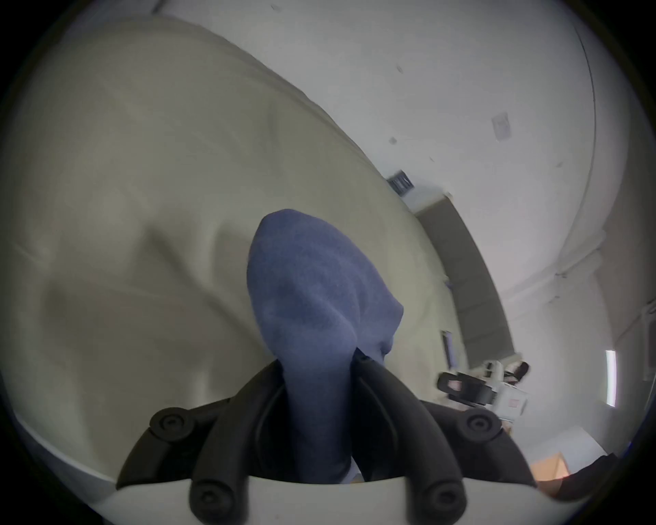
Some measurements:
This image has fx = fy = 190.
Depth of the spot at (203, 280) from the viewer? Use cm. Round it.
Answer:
Approximately 14 cm
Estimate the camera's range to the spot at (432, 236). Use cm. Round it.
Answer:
Approximately 119 cm
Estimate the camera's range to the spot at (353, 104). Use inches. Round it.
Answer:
Approximately 31 in
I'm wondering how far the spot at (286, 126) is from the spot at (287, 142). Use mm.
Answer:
Approximately 78 mm
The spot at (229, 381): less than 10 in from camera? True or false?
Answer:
True
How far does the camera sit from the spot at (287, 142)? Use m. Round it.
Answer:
Approximately 0.34 m
